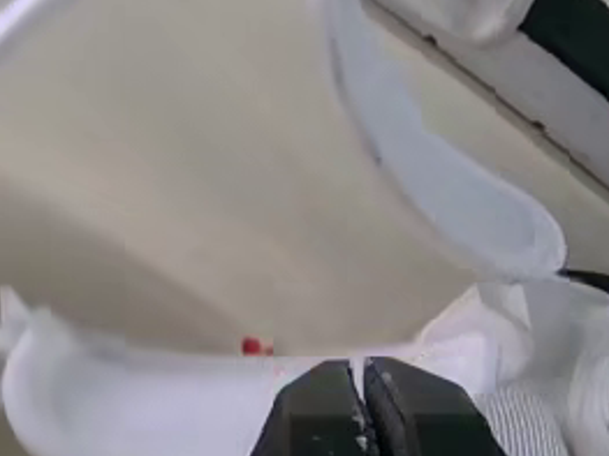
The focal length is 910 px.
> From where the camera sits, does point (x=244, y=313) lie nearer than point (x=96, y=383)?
No
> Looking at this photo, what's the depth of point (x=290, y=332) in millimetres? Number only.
206
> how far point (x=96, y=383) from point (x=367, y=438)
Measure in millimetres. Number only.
65
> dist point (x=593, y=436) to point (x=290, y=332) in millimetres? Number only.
100
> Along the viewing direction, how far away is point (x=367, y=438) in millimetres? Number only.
76
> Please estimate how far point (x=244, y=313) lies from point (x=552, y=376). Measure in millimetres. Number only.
90
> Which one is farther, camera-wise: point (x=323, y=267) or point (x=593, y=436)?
point (x=323, y=267)
